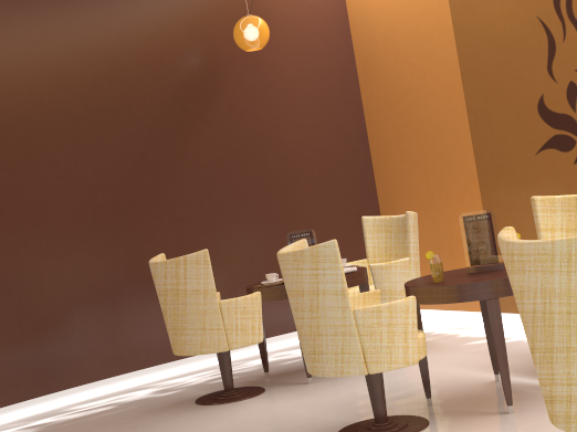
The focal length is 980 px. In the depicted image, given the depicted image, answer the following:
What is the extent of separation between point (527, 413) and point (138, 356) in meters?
3.77

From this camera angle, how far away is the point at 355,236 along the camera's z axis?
29.4 ft

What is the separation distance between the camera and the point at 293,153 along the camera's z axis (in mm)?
8709

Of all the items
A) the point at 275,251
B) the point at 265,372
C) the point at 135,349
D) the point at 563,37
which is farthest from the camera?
the point at 275,251

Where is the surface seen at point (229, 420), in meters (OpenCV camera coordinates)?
(-0.35, 1.22, 5.88)

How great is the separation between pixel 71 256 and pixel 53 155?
2.60ft

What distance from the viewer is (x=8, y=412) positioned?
7.21m

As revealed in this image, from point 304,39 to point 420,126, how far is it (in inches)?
54.8

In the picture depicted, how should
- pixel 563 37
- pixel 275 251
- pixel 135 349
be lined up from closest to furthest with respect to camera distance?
pixel 563 37 < pixel 135 349 < pixel 275 251

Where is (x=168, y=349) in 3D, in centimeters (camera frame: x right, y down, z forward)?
(-97, 108, 798)

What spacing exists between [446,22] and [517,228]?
1.74 m

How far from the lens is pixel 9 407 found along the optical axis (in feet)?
23.7

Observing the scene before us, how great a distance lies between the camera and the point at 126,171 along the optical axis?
7893 mm

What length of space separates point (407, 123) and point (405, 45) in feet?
2.18

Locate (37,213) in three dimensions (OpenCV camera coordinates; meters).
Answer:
(-1.90, -0.02, 7.40)

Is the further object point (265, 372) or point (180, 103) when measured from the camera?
point (180, 103)

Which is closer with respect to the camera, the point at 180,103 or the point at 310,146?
the point at 180,103

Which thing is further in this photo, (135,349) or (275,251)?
(275,251)

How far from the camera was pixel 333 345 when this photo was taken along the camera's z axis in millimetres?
4759

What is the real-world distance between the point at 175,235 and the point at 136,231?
0.35 metres

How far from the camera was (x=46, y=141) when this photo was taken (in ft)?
24.6

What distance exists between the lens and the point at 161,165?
8070 mm

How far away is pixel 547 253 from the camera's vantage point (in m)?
3.04
